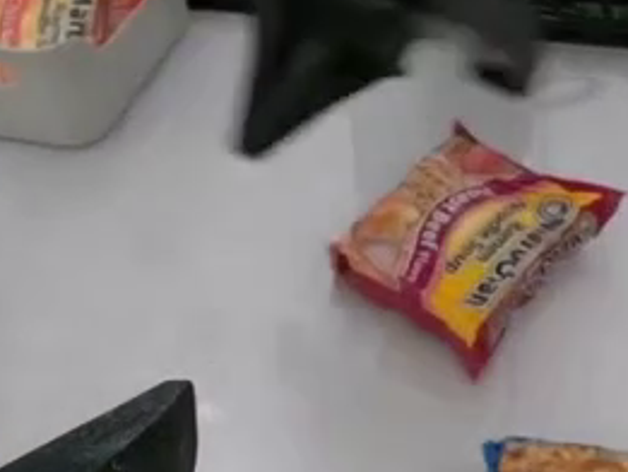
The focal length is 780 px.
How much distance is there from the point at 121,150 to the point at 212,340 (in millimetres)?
180

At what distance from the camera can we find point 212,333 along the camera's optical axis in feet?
1.387

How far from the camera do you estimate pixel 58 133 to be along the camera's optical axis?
1.754 feet

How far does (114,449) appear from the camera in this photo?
0.081m

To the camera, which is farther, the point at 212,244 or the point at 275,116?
the point at 212,244

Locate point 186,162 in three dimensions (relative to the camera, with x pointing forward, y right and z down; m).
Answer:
(0.524, -0.082, -0.047)

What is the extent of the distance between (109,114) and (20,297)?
5.92 inches

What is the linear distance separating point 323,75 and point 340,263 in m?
0.128

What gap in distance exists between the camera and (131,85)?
55.7 cm

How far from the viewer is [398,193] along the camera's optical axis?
17.14 inches

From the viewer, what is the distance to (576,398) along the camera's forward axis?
1.220ft

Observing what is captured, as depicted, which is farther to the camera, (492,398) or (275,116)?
(492,398)

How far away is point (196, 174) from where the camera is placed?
51.5 centimetres

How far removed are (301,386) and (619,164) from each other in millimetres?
251

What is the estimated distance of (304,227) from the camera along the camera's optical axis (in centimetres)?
47.2

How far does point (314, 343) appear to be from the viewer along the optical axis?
41.1 cm

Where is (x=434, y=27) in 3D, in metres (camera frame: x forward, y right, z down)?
(0.302, 0.047, -0.080)

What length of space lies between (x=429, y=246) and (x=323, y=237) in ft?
0.261

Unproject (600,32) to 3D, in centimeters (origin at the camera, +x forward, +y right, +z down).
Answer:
(56.9, 21.1, -14.9)

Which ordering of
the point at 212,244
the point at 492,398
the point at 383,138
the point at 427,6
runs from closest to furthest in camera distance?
the point at 427,6 < the point at 492,398 < the point at 212,244 < the point at 383,138

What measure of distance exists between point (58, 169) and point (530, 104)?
0.320 metres

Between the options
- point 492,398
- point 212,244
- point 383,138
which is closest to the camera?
point 492,398
